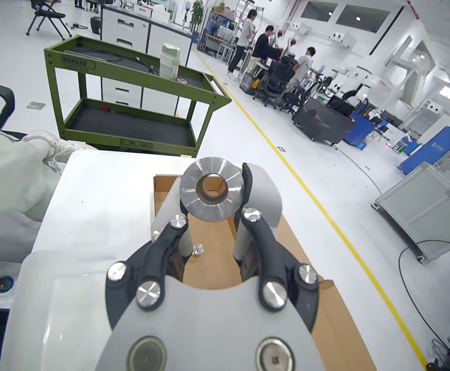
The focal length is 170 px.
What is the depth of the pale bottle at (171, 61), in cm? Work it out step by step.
Actual size ~ 8.4 cm
Edges: (159, 60), (179, 63)
Apparent size = sqrt((179 - 159)**2 + (63 - 60)**2) = 20 px
Distance = focal length * actual size / apparent size = 170 * 8.4 / 20 = 71.4 cm
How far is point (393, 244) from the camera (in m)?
1.904
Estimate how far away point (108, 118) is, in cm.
92.9
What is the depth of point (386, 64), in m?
5.361
